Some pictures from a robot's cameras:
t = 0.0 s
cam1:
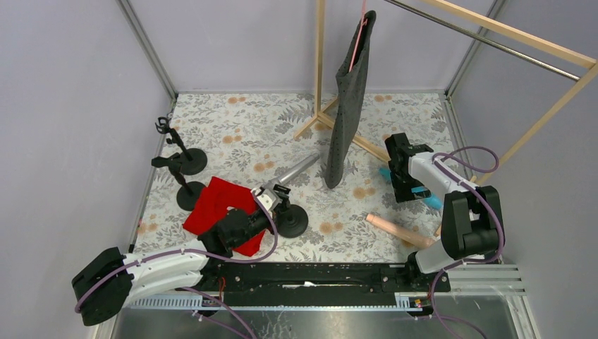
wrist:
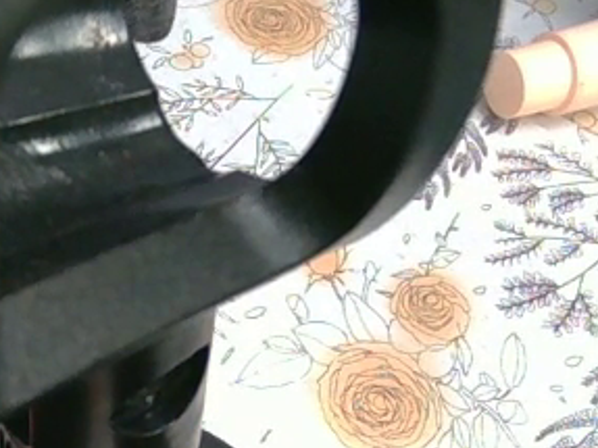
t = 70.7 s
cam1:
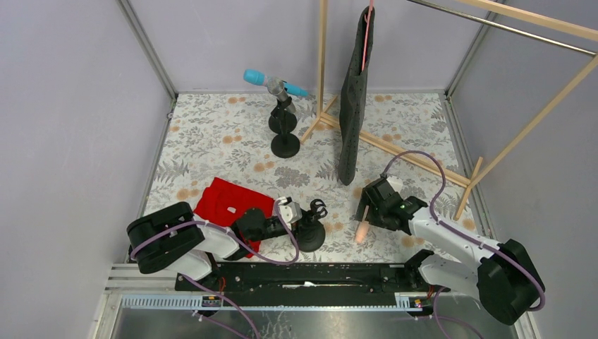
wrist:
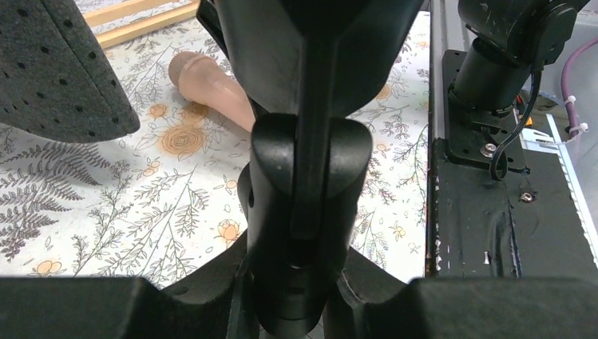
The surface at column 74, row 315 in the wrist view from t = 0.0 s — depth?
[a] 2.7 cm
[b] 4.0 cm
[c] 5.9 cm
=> c
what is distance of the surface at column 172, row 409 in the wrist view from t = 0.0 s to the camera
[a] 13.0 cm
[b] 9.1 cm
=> b
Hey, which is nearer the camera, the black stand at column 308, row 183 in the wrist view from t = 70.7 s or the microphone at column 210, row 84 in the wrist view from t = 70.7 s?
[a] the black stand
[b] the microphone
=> a
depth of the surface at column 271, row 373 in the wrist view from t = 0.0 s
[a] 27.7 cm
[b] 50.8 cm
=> a
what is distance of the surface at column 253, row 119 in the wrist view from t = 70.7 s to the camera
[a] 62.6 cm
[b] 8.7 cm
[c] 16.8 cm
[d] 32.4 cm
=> d
